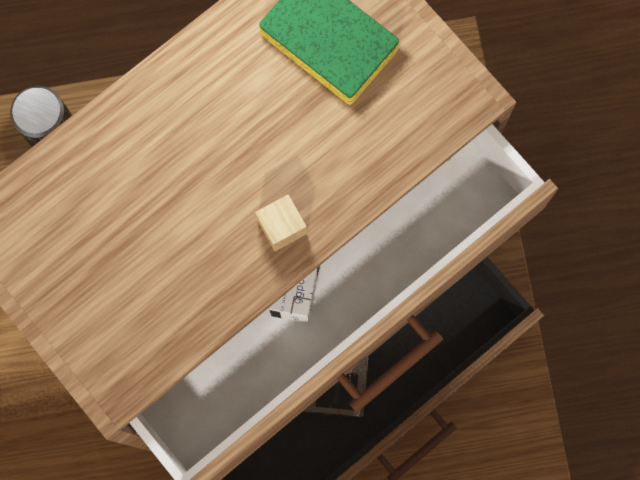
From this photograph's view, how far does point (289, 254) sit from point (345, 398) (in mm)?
492

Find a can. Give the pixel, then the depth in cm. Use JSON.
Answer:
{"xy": [38, 113], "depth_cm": 161.4}

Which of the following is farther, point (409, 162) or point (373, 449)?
point (373, 449)

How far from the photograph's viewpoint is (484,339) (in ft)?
5.45

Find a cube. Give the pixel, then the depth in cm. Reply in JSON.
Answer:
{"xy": [281, 222], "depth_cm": 114.0}

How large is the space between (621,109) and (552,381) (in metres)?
0.53

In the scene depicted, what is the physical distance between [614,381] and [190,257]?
138.5 cm

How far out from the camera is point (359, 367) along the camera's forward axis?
64.11 inches

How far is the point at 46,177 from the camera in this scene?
118.4cm

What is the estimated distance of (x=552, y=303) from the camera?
2.40 m

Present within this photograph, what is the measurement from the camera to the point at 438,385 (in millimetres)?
1583

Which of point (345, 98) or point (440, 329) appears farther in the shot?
point (440, 329)

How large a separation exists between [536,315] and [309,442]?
0.32 meters

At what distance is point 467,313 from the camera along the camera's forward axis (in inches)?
65.66

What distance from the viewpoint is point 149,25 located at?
2.51m

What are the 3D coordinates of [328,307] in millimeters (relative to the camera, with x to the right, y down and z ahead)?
(8, 64, 1259)

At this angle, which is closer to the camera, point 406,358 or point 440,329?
point 406,358

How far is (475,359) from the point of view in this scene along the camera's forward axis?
158.8 cm

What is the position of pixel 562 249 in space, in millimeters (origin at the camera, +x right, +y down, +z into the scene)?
(444, 17, 2419)
